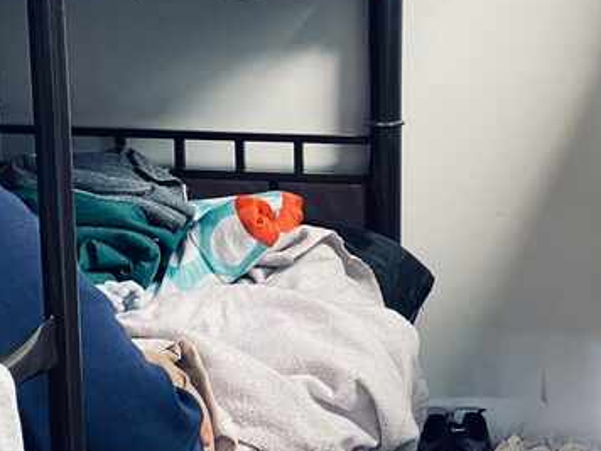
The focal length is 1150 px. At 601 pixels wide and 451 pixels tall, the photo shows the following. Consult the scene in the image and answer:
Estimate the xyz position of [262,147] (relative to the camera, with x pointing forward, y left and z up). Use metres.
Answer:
(2.64, 0.08, 0.18)

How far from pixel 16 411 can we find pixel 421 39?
1716 millimetres

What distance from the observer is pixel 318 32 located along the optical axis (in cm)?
255

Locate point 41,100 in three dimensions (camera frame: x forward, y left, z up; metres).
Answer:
(1.06, 0.23, 0.11)

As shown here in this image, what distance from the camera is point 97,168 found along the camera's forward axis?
223 centimetres

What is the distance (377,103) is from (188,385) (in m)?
1.04

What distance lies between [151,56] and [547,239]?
978 millimetres

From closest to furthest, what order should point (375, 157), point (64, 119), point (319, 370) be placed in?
1. point (64, 119)
2. point (319, 370)
3. point (375, 157)

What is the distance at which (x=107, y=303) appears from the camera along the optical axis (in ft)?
3.98

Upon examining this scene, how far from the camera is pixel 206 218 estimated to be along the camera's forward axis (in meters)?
2.15

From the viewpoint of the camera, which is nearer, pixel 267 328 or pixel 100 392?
pixel 100 392

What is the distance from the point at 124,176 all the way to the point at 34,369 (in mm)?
1196

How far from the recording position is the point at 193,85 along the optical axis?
8.61 ft

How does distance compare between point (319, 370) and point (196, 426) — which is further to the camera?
point (319, 370)

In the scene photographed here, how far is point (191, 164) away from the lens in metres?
2.68

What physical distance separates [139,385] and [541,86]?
5.00 ft

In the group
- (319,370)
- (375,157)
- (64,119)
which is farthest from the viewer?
(375,157)

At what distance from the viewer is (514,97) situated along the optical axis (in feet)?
8.21

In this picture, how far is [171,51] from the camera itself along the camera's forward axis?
103 inches

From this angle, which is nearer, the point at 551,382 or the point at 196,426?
the point at 196,426

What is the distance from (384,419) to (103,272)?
0.53m

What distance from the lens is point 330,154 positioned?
2.61 m

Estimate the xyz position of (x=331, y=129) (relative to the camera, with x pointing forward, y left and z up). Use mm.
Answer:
(2595, -70, 216)
